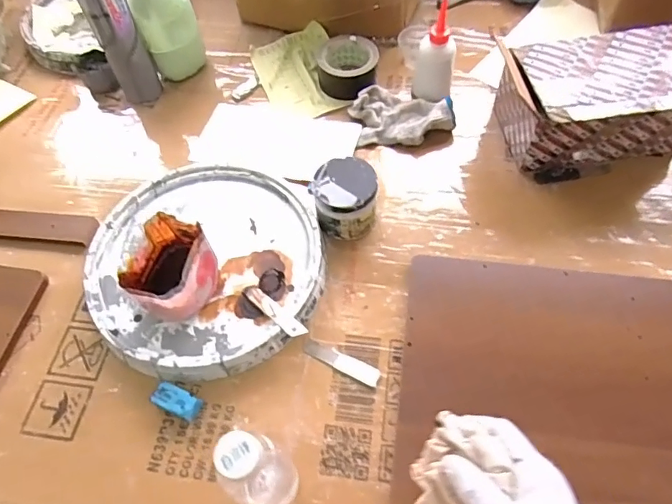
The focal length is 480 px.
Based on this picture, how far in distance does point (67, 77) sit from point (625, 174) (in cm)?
89.1

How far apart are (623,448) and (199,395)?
17.44 inches

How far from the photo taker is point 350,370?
0.558m

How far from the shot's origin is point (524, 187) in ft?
2.222

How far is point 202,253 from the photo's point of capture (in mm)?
545

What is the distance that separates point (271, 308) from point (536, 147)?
16.28 inches

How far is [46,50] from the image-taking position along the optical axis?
0.802 metres

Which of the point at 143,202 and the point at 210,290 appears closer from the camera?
the point at 210,290

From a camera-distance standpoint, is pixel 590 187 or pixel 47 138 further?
pixel 47 138

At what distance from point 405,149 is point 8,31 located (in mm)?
732

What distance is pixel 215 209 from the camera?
65.8 cm

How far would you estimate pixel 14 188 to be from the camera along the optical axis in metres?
0.702

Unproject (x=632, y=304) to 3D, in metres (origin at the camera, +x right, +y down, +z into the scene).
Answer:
(0.344, 0.061, 0.563)

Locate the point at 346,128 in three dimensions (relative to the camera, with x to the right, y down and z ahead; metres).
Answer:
(0.016, -0.189, 0.743)

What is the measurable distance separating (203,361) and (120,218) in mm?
239

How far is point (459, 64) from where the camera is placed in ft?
2.719

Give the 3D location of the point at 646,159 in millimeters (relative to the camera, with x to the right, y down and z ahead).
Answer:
(448, -134, 699)

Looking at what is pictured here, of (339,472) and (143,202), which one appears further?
(143,202)

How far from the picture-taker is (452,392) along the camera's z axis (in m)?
0.542

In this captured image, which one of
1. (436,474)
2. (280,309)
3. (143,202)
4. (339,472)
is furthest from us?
(143,202)

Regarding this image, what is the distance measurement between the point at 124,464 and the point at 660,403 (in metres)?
0.567

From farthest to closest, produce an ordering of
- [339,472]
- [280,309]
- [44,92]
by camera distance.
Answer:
[44,92] → [280,309] → [339,472]

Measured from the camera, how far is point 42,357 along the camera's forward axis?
57.8 cm
